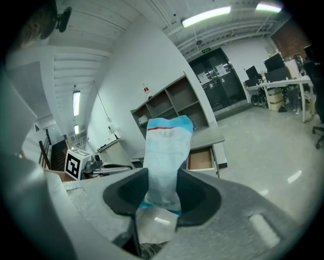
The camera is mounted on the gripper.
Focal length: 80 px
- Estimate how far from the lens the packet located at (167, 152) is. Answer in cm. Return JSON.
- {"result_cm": 10.3}
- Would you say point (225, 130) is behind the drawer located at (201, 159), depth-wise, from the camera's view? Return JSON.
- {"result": true}
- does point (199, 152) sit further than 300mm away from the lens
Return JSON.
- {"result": true}
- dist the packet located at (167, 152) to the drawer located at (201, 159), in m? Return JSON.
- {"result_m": 0.567}
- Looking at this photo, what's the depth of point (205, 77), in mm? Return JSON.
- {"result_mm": 2557}
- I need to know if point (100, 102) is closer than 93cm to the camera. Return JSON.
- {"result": false}
